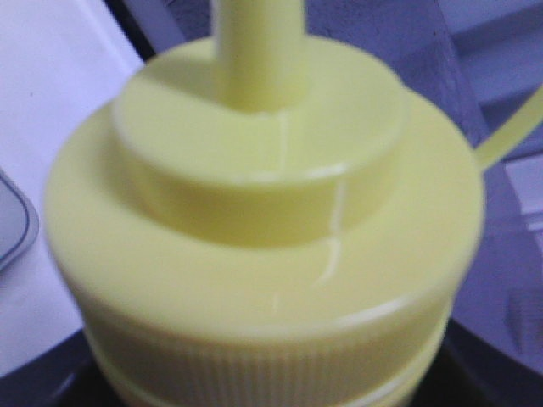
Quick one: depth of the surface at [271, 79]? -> 2.5in
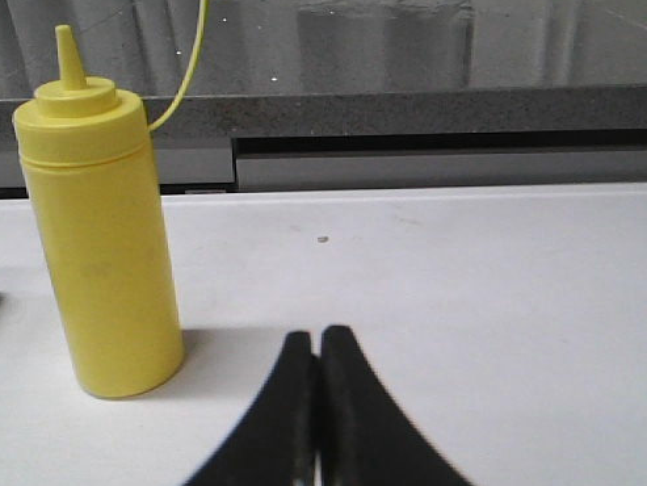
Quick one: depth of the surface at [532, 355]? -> 15.7in
